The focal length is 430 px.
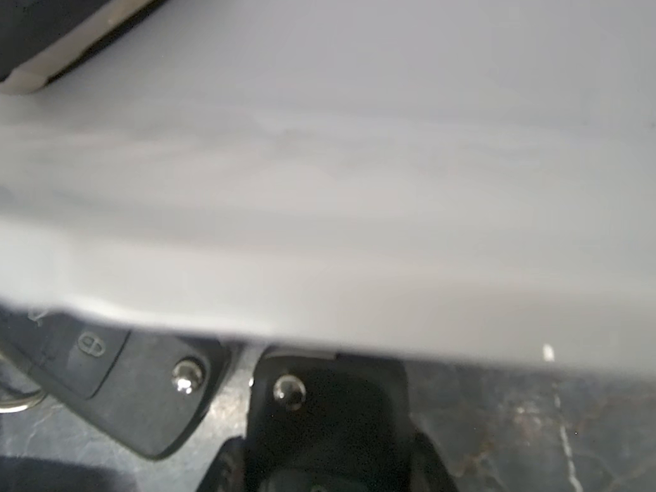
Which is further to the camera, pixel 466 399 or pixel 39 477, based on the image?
pixel 39 477

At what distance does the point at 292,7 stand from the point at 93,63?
0.049 m

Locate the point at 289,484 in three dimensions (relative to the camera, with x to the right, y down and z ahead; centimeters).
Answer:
(-0.8, 4.3, 8.7)

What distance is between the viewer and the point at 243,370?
0.105 meters

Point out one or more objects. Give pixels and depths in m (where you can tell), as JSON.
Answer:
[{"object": "storage box", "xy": [385, 285]}, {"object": "car key", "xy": [325, 481], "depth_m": 0.086}]

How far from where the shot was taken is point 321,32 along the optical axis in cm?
8.4

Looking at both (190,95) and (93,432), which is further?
(93,432)

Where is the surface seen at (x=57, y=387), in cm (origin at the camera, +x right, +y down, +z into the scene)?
(-5.8, 2.8, 9.3)

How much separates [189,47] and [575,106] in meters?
0.080

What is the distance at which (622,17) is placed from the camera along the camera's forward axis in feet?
0.251

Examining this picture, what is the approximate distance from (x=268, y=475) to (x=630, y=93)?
98mm

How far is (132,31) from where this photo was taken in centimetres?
9.2

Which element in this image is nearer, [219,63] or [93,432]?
[219,63]

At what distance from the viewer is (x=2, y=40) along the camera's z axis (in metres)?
0.080

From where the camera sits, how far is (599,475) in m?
0.097

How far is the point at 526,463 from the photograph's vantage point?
3.90 inches

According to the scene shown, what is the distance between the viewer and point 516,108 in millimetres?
82

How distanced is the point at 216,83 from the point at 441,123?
0.049 metres
